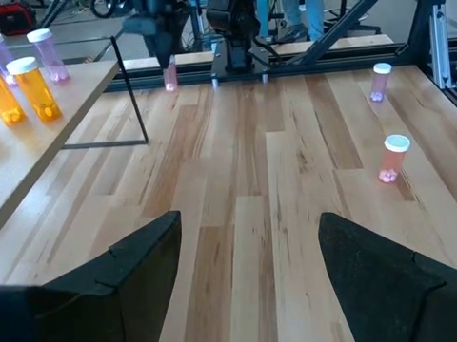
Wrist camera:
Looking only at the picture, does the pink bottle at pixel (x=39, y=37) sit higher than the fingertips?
yes
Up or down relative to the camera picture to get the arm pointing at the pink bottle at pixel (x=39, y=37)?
up
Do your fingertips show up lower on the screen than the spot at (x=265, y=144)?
yes
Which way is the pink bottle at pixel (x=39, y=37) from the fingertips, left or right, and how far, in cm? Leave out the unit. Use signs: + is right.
-24.3
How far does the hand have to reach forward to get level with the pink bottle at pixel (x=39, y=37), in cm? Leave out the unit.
31.0
